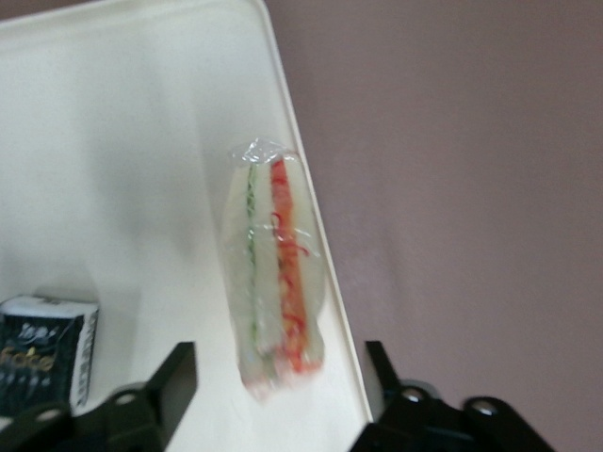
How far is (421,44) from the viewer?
0.261m

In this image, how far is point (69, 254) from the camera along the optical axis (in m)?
0.250

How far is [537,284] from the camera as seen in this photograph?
0.905 ft

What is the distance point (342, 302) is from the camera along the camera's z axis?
0.866 ft

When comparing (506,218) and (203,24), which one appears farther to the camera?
(506,218)

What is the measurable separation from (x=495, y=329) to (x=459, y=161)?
13.1cm

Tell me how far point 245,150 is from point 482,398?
0.679 ft

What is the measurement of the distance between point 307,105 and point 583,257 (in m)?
0.240

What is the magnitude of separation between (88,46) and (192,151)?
0.099m

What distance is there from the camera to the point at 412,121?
0.263 m

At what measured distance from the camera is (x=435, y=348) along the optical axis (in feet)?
0.896

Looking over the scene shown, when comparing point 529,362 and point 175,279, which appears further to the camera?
point 529,362

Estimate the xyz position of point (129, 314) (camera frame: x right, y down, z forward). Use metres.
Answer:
(-0.124, 0.062, 0.255)

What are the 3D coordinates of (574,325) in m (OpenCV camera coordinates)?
(0.209, 0.077, 0.279)

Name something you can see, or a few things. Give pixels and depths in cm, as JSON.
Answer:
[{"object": "small black-and-white carton", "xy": [47, 353], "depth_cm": 22.4}, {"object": "sandwich", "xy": [273, 273], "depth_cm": 19.2}, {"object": "cream tray", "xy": [123, 141], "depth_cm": 24.9}]

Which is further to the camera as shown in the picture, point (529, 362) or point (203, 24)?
point (529, 362)

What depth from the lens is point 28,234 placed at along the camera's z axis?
0.248m

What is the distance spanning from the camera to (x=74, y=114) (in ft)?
0.807
